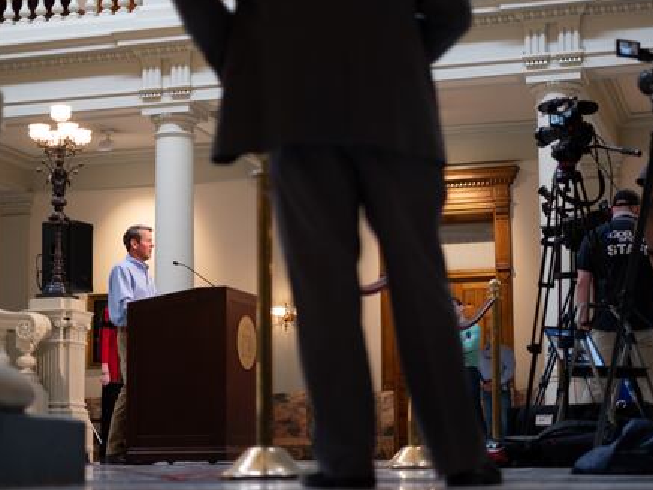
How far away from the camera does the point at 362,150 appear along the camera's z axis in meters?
2.75

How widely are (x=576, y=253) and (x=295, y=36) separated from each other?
5322 mm

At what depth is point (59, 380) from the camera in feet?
34.6

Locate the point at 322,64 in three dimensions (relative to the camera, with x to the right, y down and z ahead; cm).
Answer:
(-1, -37, 276)

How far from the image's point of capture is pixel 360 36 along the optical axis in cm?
278

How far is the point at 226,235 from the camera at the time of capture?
1791cm

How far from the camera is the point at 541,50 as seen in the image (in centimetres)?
1311

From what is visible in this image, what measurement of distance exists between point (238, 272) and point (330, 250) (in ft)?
49.2

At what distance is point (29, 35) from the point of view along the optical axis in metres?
15.1

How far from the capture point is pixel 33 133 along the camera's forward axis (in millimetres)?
13080

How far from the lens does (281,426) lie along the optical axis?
1634 cm

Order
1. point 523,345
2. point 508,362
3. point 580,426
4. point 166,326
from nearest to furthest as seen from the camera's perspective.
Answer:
point 580,426 → point 166,326 → point 508,362 → point 523,345

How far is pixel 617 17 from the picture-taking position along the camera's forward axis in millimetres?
12997

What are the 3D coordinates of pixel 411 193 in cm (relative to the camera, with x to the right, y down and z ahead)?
(18, -11, 278)

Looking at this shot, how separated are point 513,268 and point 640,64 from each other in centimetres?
379

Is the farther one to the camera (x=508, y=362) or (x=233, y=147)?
(x=508, y=362)

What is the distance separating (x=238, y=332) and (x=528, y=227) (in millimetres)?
8193

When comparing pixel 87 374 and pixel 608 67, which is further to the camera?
pixel 87 374

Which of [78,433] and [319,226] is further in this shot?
[78,433]

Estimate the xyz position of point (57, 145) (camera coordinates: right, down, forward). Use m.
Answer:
(-2.59, -0.96, 13.13)

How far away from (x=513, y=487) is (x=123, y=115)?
12.6m

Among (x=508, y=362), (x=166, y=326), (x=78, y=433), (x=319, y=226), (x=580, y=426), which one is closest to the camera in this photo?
(x=319, y=226)

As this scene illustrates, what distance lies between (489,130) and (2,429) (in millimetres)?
14054
